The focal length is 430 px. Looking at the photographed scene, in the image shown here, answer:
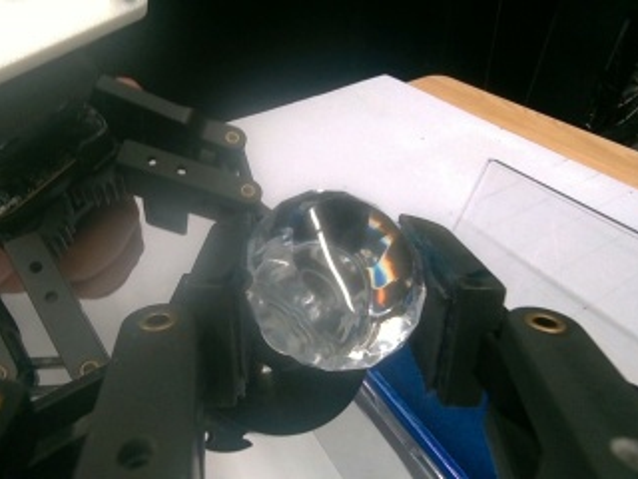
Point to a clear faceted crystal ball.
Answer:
(333, 278)

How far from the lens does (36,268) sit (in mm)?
121

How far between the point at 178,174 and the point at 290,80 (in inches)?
33.06

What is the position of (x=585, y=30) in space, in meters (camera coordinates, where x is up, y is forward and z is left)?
(0.628, 1.350, -0.798)

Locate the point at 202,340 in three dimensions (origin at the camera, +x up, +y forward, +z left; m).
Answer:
(-0.018, 0.077, 0.021)

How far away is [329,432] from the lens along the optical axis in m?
0.229

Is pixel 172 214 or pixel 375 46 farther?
pixel 375 46

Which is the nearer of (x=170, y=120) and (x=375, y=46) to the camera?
(x=170, y=120)

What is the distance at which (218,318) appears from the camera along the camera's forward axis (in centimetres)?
7.6

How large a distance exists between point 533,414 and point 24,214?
13.5cm

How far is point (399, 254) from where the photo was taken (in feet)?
0.296

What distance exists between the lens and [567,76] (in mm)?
1446

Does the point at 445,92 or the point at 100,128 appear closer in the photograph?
the point at 100,128

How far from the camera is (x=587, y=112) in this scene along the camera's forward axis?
150.0 cm

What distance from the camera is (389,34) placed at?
114.8cm

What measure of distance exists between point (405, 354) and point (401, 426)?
0.040 metres

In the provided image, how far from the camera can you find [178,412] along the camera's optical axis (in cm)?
5.2

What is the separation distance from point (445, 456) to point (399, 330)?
0.152 m
